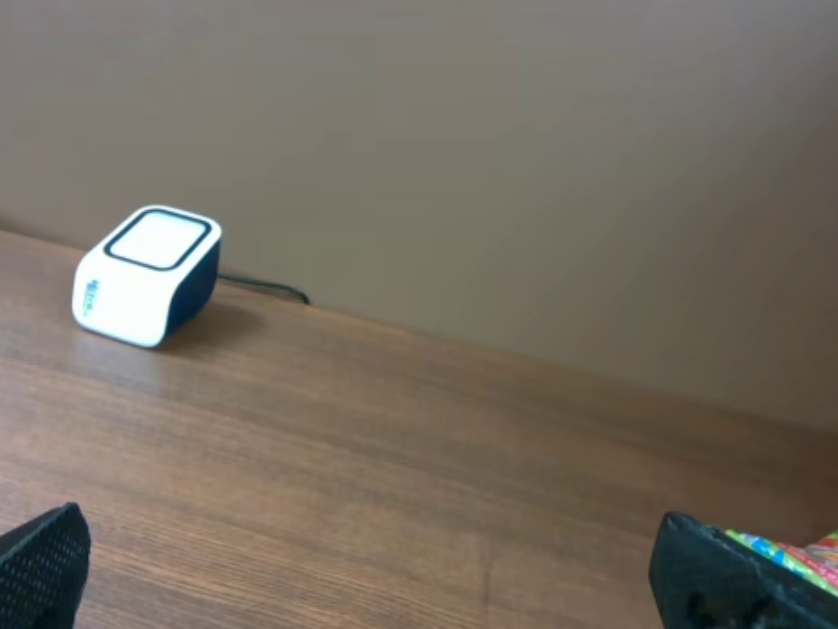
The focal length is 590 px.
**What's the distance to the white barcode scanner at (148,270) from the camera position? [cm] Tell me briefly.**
Depth: 48.9 centimetres.

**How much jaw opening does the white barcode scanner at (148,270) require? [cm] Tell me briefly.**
10.8 centimetres or so.

